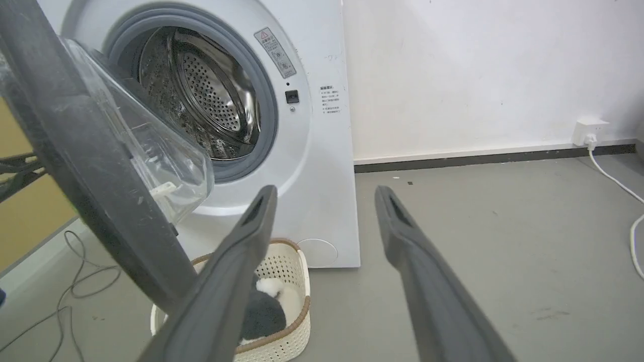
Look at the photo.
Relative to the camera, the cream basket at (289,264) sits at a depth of 0.617 meters.
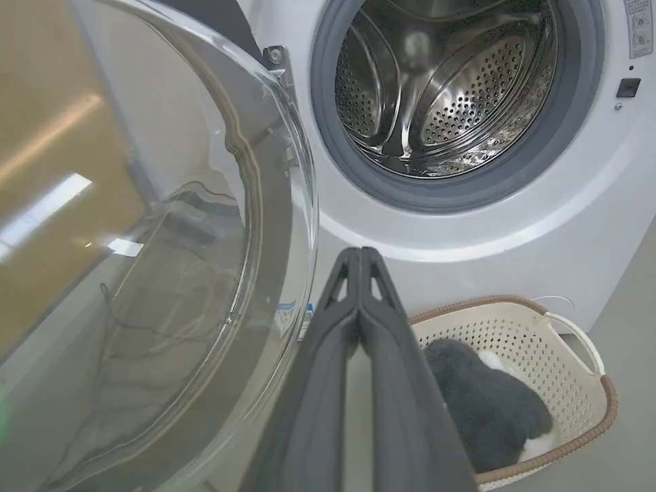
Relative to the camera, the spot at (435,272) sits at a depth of 0.537 meters.
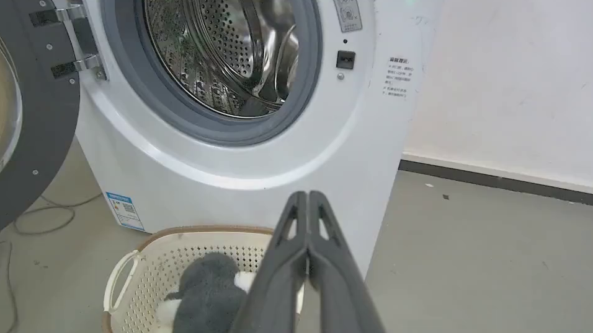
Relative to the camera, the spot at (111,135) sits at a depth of 0.583 meters.
